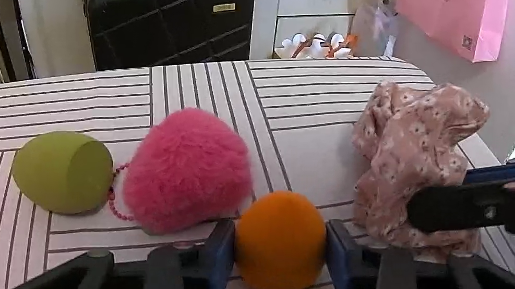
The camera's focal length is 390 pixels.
Judging from the image, how far is the green sponge seen at (64,171) from the pink fluffy ball seen at (189,173)? 5.7 cm
open gripper how much for the pink fluffy ball seen at (189,173)? 5.9 cm
I need to know which is nearer the camera, the black suitcase seen at (186,15) or the pink fluffy ball seen at (189,173). The pink fluffy ball
the depth at the orange sponge ball seen at (281,234)? 13.7 cm
